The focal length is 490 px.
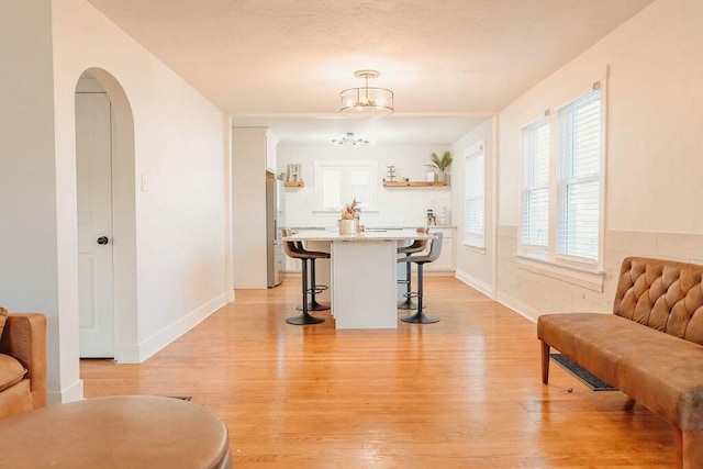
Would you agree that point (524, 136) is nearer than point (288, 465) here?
No

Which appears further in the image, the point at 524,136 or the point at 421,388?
the point at 524,136

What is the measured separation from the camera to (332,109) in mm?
5930

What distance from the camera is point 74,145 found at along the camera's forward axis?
285 cm

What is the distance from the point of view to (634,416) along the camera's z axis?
2582mm

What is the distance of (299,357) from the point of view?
148 inches

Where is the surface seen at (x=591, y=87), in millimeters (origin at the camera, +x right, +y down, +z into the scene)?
(1889, -1158, 3832)

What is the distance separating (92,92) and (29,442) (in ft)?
10.4

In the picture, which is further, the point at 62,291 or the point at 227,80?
the point at 227,80

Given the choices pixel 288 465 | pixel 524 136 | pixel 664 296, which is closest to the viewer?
pixel 288 465

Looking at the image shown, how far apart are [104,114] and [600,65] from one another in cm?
378

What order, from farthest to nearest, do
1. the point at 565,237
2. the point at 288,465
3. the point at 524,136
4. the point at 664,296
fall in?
the point at 524,136
the point at 565,237
the point at 664,296
the point at 288,465

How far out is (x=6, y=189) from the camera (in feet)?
8.77

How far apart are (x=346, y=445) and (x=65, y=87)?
2445mm

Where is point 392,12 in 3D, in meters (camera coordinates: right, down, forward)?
(0.27, -1.43, 3.15)

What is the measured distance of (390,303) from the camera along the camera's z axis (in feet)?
15.6

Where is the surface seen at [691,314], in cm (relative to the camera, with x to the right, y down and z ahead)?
(174, 41, 249)

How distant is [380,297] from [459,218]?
413cm

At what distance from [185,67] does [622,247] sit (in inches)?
150

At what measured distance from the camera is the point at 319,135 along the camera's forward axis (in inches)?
316

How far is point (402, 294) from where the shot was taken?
239 inches

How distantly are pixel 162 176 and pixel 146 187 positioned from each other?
0.34m

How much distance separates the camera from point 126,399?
5.04ft
